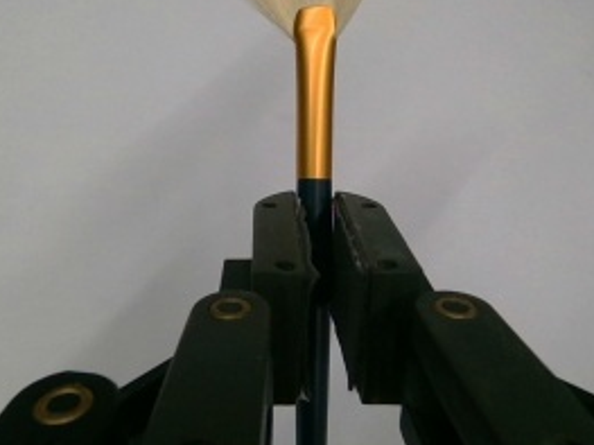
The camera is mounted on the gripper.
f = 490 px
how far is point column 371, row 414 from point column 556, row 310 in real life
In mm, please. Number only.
79
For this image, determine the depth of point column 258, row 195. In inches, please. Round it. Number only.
7
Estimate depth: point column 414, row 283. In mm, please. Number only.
78
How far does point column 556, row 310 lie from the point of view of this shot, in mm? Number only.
179
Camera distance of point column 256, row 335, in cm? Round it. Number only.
6
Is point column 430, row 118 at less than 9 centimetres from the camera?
No
